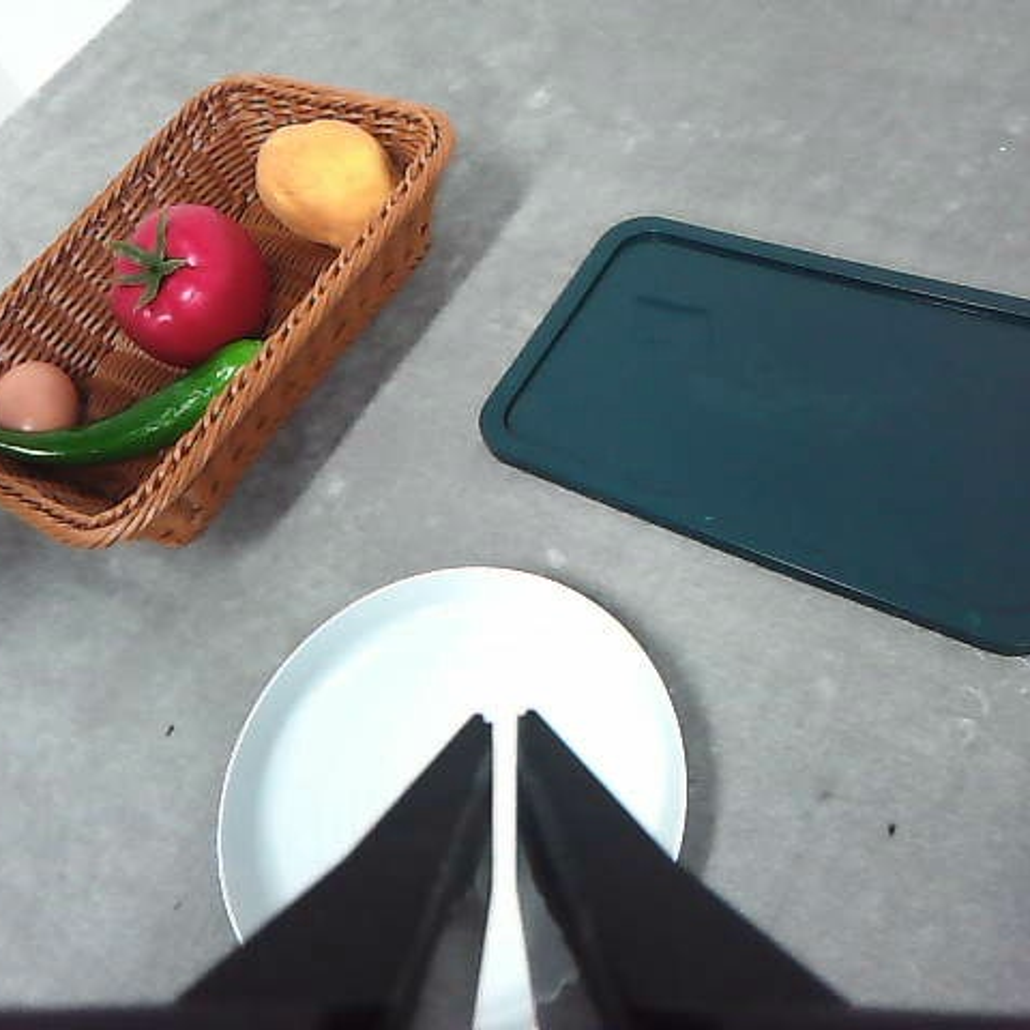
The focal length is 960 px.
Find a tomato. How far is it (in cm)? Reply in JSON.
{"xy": [194, 286], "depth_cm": 49.0}
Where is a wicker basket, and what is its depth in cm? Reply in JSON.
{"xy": [378, 226], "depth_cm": 47.8}
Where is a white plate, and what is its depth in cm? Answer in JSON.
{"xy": [378, 732], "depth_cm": 40.1}
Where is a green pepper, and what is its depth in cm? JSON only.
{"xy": [121, 425], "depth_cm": 49.0}
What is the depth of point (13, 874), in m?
0.416
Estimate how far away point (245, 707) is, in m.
0.431
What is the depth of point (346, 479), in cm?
48.4
